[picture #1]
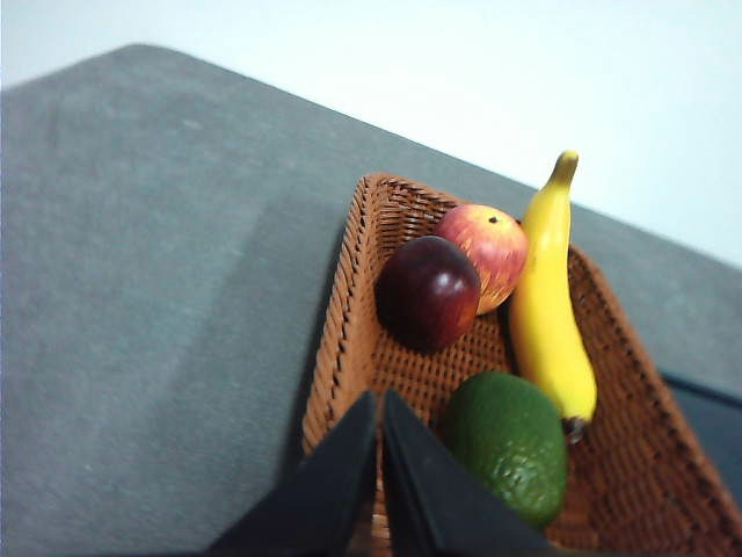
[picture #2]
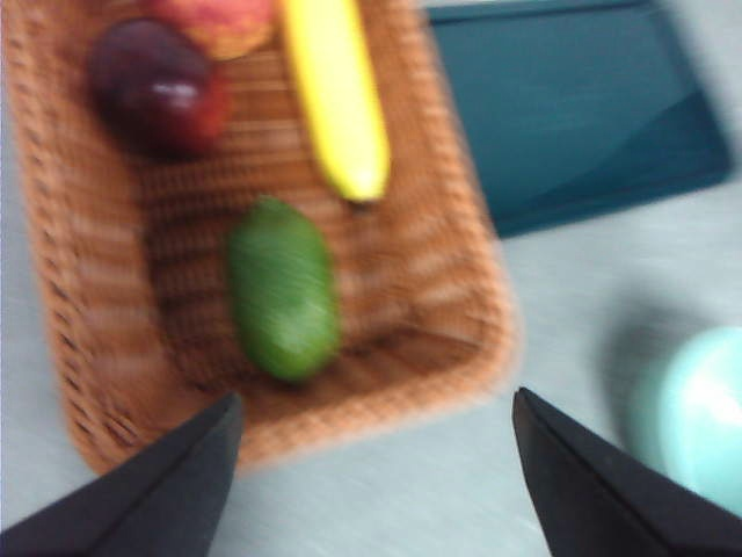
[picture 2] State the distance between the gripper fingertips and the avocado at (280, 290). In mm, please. 120 millimetres
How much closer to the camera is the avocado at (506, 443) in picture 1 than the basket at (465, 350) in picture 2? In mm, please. 38 millimetres
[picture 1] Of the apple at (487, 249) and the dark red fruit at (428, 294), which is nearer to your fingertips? the dark red fruit
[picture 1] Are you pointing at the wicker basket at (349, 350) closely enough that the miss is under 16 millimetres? no
